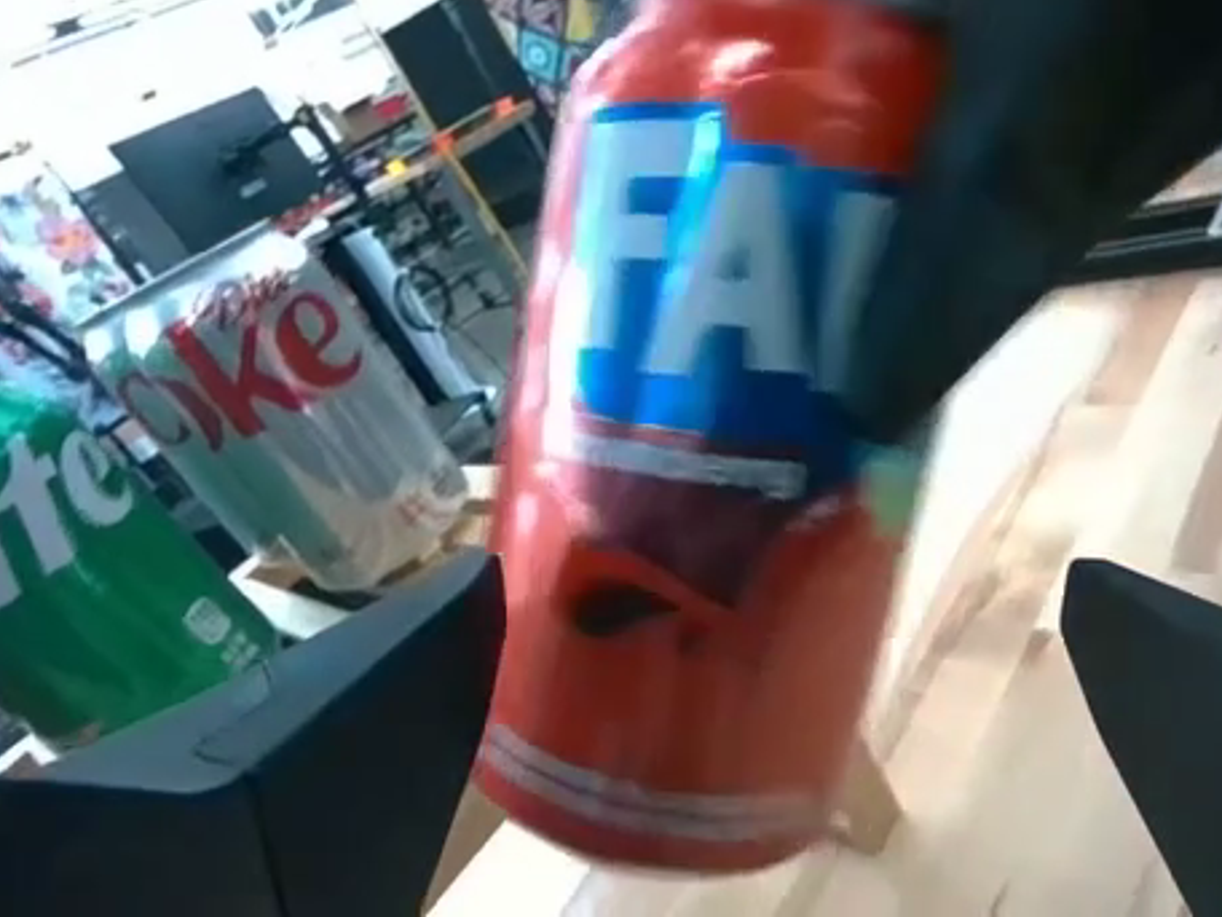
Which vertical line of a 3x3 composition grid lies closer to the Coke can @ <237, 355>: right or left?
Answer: left
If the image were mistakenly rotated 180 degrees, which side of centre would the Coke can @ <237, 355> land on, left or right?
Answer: right
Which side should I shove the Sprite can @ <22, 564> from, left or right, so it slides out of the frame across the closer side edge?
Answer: right
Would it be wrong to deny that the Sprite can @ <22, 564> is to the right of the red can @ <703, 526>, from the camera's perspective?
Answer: no
